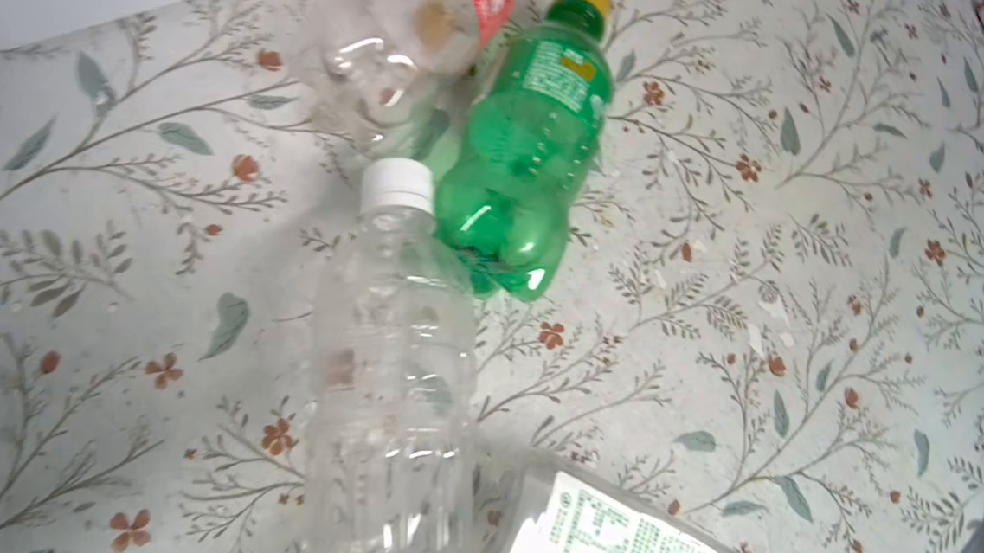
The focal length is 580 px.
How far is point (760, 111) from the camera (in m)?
0.381
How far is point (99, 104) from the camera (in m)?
0.243
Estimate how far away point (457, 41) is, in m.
0.246
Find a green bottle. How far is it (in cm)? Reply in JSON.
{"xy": [511, 184], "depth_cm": 23.2}
